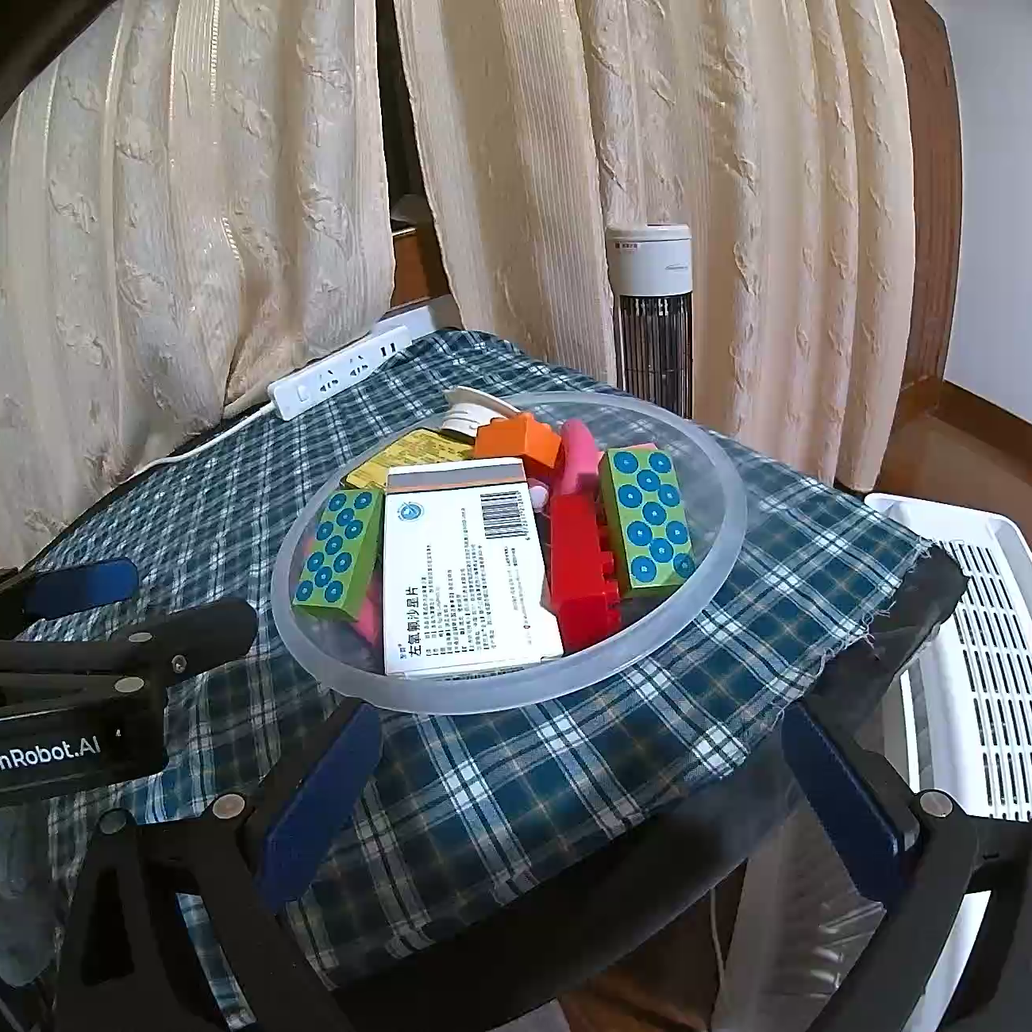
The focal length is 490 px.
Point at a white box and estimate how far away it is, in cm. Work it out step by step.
Location: (464, 571)
Endpoints: (384, 575), (543, 561)
Apparent size = √((543 - 384)² + (575 - 561)²) = 160 px
Physical size ≈ 6.2 cm
Depth = focal length × physical size / apparent size = 490 × 6.2 / 160 = 19.0 cm
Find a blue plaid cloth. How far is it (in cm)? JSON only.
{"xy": [473, 807], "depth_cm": 14.3}
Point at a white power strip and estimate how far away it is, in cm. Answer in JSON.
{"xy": [345, 367], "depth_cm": 48.4}
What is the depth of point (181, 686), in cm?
19.1
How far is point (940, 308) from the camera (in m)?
1.528
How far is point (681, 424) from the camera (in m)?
0.255
